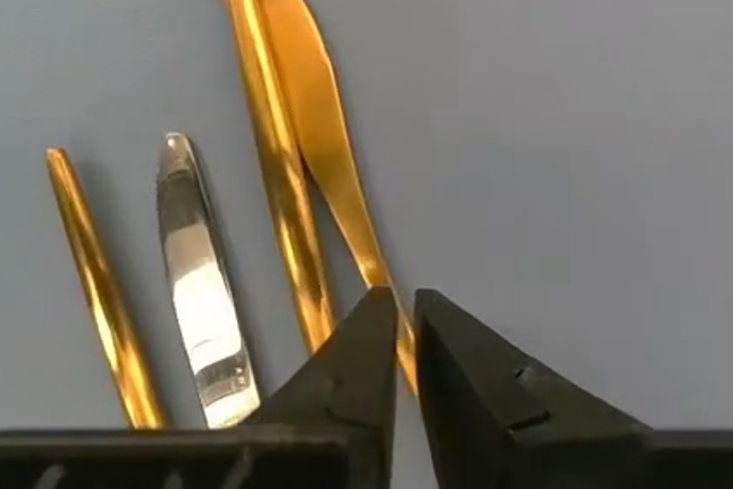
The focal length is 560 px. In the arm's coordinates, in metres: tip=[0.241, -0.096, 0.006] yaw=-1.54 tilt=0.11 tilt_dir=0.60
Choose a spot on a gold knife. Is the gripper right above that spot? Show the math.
Gold knife: at (285, 87)
Going straight down, the gripper lands at: (402, 273)
Error right in the image ≈ -0.025 m
Error up in the image ≈ 0.042 m
Image right, in the arm's axes = (cos(yaw), sin(yaw)) = (cos(-1.54), sin(-1.54)) = (0.031, -1.000)
Image up, in the arm's axes = (-sin(yaw), cos(yaw)) = (1.000, 0.031)
Move = error right × image right + error up × image up = -0.025 × (0.031, -1.000) + 0.042 × (1.000, 0.031) = (0.041, 0.026) m
Goal = tip + move = (0.241, -0.096) + (0.041, 0.026) = (0.282, -0.070) m
Distance to move = √(0.041² + 0.026²) = 0.049 m
Lined up (within 0.02 m)? 0.049 ≥ 0.02, so no
